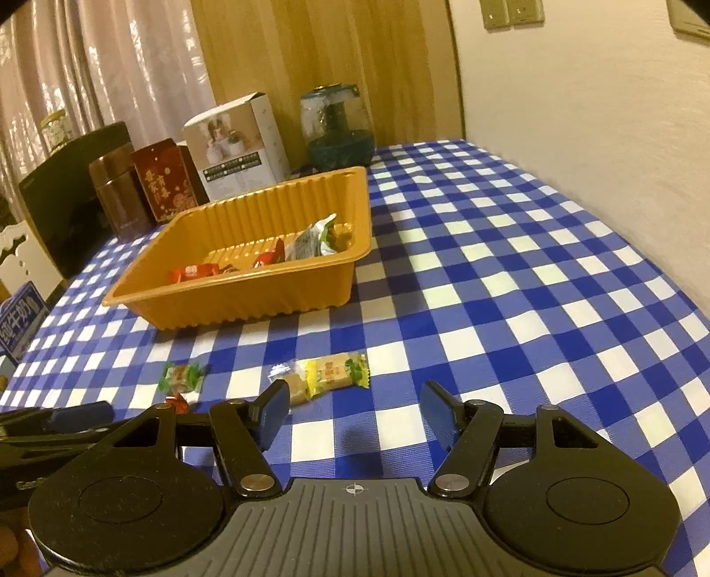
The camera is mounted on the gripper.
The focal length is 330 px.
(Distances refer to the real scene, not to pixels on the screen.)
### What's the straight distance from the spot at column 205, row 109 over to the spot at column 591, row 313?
1.589 meters.

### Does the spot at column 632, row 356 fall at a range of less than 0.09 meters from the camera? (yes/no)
No.

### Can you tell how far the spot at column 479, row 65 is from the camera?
0.465 meters.

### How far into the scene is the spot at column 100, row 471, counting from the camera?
0.048 meters.

